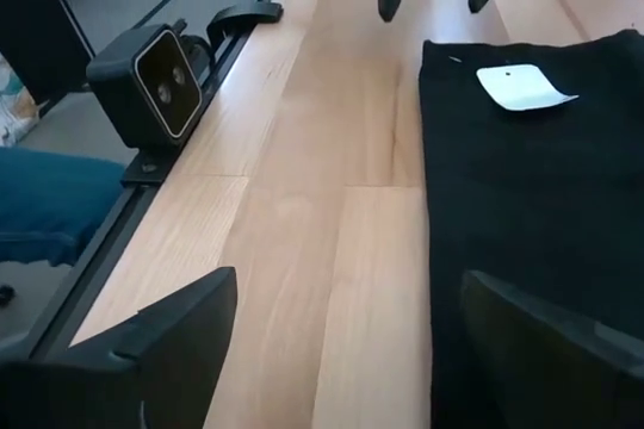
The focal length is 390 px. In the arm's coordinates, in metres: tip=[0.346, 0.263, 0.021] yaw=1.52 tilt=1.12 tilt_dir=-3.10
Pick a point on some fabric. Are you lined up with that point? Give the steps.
Fabric: pixel (562, 182)
Where the gripper would land if lowered straight down: (363, 328)
Offset right in the picture ≈ 0.087 m
Offset up in the picture ≈ 0.059 m
Picture right, in the arm's axes = (cos(yaw), sin(yaw)) = (cos(1.52), sin(1.52)) = (0.051, 0.999)
Picture up, in the arm's axes = (-sin(yaw), cos(yaw)) = (-0.999, 0.051)
Move = offset right × picture right + offset up × picture up = 0.087 × (0.051, 0.999) + 0.059 × (-0.999, 0.051) = (-0.055, 0.090) m
Target = tip + move = (0.346, 0.263) + (-0.055, 0.090) = (0.291, 0.353) m
Distance to move = √((-0.055)² + 0.090²) = 0.105 m
Lined up (within 0.02 m)? 0.105 ≥ 0.02, so no
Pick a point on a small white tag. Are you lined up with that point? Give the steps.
Small white tag: pixel (518, 85)
Where the gripper would land if lowered straight down: (363, 328)
Offset right in the picture ≈ 0.093 m
Offset up in the picture ≈ 0.131 m
Picture right, in the arm's axes = (cos(yaw), sin(yaw)) = (cos(1.52), sin(1.52)) = (0.051, 0.999)
Picture up, in the arm's axes = (-sin(yaw), cos(yaw)) = (-0.999, 0.051)
Move = offset right × picture right + offset up × picture up = 0.093 × (0.051, 0.999) + 0.131 × (-0.999, 0.051) = (-0.126, 0.100) m
Target = tip + move = (0.346, 0.263) + (-0.126, 0.100) = (0.220, 0.363) m
Distance to move = √((-0.126)² + 0.100²) = 0.161 m
Lined up (within 0.02 m)? 0.161 ≥ 0.02, so no
